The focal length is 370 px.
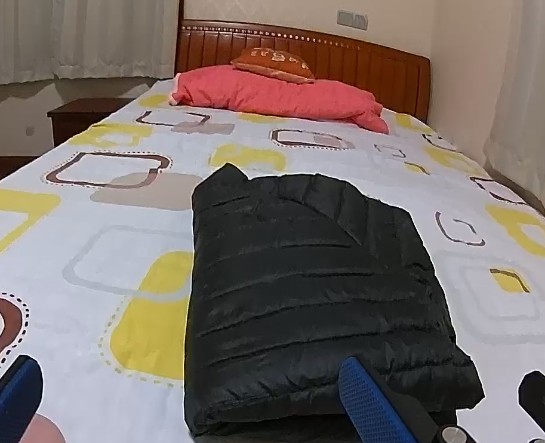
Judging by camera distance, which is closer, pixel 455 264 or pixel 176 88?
pixel 455 264

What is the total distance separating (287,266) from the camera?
0.338 metres

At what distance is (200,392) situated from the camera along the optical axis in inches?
9.62

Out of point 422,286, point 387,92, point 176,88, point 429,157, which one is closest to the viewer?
point 422,286

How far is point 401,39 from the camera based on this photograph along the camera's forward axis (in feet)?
5.872

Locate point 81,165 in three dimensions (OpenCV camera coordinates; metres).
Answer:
(-0.411, -0.131, 0.722)

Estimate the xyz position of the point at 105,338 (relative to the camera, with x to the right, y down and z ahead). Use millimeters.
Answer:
(-161, 115, 320)

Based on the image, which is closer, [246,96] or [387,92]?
[246,96]

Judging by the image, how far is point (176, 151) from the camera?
871mm

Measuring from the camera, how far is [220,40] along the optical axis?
1.761m

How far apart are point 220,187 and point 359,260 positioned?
240mm

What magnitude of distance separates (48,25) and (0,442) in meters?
2.267

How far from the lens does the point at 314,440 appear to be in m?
0.267

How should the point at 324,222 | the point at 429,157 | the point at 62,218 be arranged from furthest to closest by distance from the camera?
the point at 429,157, the point at 62,218, the point at 324,222

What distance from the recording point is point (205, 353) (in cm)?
27.2

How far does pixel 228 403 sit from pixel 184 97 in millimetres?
1388

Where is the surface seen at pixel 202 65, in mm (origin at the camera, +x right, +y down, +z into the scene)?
(-335, -826, 1796)

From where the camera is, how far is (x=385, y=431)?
80 millimetres

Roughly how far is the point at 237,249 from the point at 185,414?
0.559ft

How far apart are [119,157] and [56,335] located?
1.857 feet

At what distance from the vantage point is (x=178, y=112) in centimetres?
130.0

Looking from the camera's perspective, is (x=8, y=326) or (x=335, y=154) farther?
(x=335, y=154)

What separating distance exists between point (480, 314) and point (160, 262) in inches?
18.36
